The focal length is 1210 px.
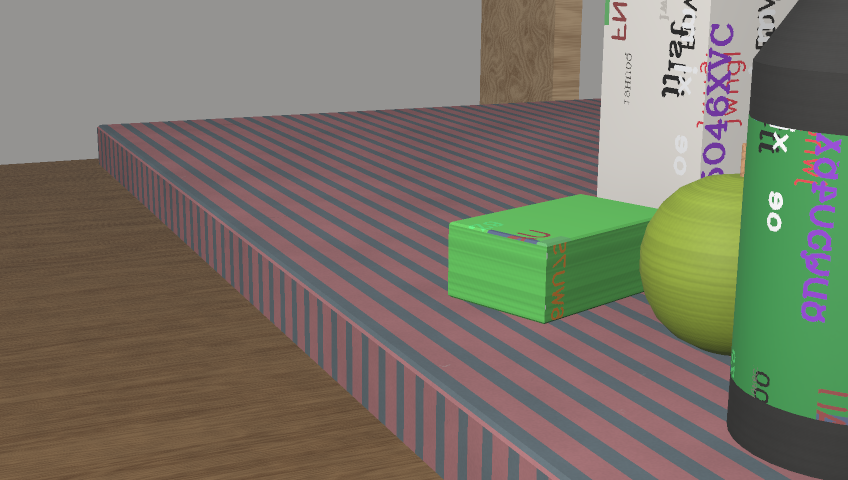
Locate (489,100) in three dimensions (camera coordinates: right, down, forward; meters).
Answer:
(0.164, -0.350, 3.031)

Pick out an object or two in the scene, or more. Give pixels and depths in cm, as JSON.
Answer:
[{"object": "box", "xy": [549, 257], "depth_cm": 40.5}]

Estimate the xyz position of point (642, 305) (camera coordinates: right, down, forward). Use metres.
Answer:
(0.078, 0.023, 0.433)

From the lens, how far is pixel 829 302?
283 millimetres

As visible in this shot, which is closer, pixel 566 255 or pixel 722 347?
pixel 722 347

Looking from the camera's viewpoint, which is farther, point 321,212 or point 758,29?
point 321,212

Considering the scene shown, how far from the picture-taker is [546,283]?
0.41 metres

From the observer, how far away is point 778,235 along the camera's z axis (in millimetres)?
291

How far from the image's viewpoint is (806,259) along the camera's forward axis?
0.934ft

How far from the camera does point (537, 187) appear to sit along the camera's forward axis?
2.102 ft

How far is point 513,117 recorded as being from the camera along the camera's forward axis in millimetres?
897

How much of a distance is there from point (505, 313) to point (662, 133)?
0.11 meters

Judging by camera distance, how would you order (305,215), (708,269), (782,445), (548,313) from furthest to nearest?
(305,215) → (548,313) → (708,269) → (782,445)

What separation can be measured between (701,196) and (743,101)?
11.0 centimetres

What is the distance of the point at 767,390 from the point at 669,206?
8.8cm

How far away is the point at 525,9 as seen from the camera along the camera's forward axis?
282.5 centimetres

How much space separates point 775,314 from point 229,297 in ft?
8.46

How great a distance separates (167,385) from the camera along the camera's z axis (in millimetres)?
2253
